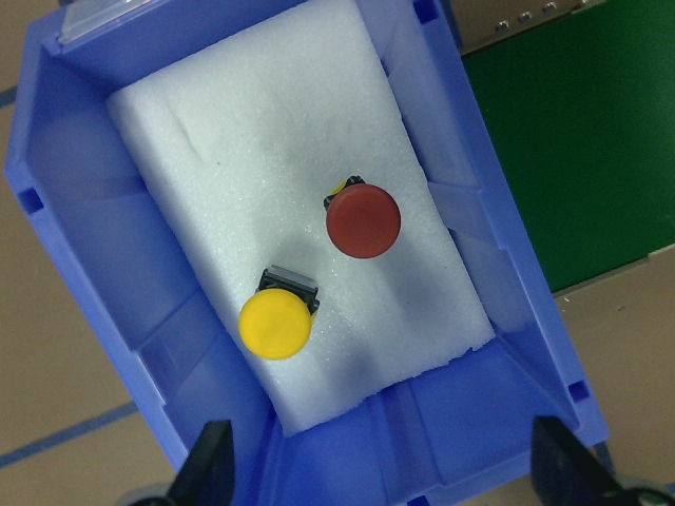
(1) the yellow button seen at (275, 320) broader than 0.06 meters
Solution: No.
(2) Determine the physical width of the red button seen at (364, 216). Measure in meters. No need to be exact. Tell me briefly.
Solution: 0.04 meters, roughly.
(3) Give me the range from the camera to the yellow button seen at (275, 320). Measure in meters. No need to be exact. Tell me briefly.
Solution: It's 0.26 meters away.
